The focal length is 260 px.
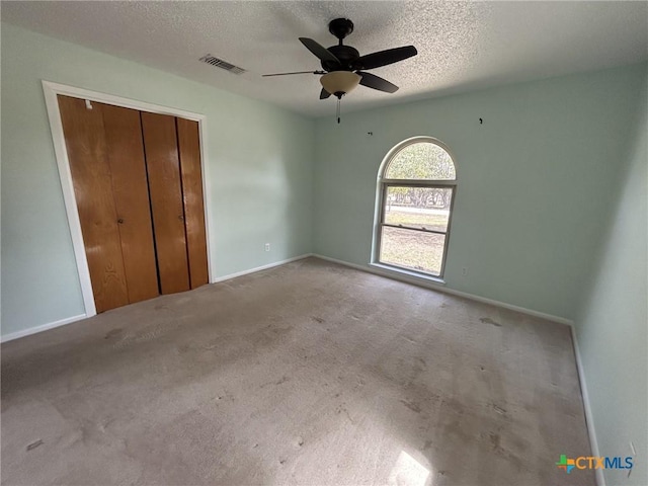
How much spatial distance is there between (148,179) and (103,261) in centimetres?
100

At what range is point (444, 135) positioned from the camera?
10.9 ft

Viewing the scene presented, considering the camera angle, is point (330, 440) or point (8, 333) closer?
point (330, 440)

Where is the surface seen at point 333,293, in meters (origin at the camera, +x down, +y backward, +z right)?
(0.68, -3.48, 0.13)

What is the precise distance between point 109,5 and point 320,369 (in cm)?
298

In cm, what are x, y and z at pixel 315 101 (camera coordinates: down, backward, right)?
(-201, -366, -12)

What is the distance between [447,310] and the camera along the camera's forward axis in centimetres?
307

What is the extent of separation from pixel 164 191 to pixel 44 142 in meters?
1.02

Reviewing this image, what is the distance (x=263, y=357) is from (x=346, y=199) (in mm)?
3030

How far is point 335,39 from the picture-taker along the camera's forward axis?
2.07m

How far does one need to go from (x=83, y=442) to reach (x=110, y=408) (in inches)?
9.0

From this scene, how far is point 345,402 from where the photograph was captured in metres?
1.74

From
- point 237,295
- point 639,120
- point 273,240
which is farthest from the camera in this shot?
point 273,240

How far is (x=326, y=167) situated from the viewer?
4664 millimetres

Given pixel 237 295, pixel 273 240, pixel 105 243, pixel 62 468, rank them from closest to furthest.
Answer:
pixel 62 468, pixel 105 243, pixel 237 295, pixel 273 240

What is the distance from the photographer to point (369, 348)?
2.32 meters

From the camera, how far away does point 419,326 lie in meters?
2.71

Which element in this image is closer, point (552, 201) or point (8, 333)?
point (8, 333)

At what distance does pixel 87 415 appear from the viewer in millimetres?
1577

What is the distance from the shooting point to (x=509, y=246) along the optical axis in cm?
306

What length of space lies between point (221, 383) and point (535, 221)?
349 centimetres

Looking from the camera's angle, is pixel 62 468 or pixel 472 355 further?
pixel 472 355

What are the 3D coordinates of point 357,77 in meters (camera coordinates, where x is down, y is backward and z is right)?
(-1.20, -1.86, 0.25)
